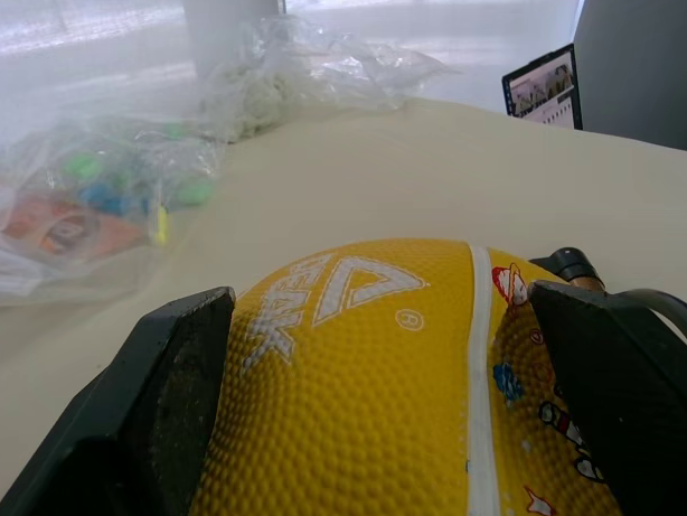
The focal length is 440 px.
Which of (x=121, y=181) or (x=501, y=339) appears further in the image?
(x=121, y=181)

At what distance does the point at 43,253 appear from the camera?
35.0cm

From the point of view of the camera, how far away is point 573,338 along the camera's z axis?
0.271 feet

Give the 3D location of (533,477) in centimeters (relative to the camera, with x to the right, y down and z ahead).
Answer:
(3.3, 3.8, 7.6)

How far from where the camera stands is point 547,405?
87 millimetres

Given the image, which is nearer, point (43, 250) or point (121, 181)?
point (43, 250)

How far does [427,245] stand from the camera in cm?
12.3

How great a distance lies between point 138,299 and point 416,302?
0.993 ft

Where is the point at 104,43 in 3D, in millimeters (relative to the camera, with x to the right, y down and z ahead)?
(-330, -297, 596)

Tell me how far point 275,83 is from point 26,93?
31.3 cm

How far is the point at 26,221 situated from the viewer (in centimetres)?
38.5

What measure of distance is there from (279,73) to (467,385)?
0.632m

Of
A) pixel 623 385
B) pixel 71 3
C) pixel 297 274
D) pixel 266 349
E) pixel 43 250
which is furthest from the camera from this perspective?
pixel 71 3

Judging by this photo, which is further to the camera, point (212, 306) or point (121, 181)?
point (121, 181)

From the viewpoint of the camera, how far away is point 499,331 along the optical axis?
0.095 meters

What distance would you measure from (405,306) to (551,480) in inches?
1.62

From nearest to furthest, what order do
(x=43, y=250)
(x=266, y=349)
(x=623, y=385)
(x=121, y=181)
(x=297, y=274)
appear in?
(x=623, y=385) < (x=266, y=349) < (x=297, y=274) < (x=43, y=250) < (x=121, y=181)

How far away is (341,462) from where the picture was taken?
7.0 centimetres

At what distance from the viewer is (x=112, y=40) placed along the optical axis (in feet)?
1.982

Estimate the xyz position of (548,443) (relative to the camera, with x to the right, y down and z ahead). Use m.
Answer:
(0.039, 0.035, 0.082)

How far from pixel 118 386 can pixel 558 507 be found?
0.074 meters

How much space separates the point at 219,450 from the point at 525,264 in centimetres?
9.1

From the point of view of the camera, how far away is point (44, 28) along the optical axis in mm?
535
